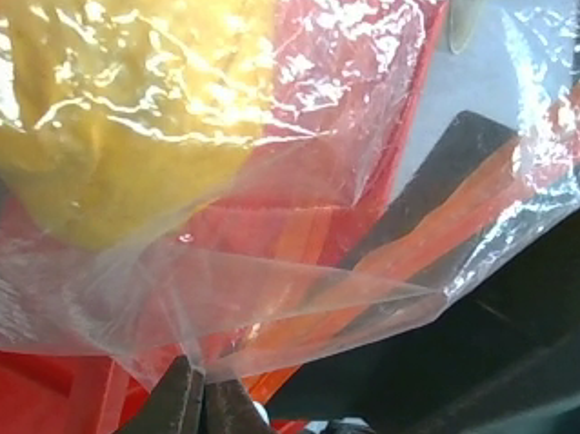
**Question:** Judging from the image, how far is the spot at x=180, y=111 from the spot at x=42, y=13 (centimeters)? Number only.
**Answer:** 2.1

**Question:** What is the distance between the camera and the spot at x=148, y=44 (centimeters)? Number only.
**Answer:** 8.8

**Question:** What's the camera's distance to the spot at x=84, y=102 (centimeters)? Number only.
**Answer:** 8.7

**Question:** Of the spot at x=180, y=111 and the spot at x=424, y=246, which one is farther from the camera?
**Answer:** spot at x=424, y=246

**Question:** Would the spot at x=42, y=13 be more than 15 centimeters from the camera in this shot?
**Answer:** No.

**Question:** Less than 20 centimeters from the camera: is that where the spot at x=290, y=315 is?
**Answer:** Yes.

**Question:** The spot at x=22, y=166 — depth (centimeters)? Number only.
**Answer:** 8.8

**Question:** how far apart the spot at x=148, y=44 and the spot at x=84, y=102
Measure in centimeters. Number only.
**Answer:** 1.1

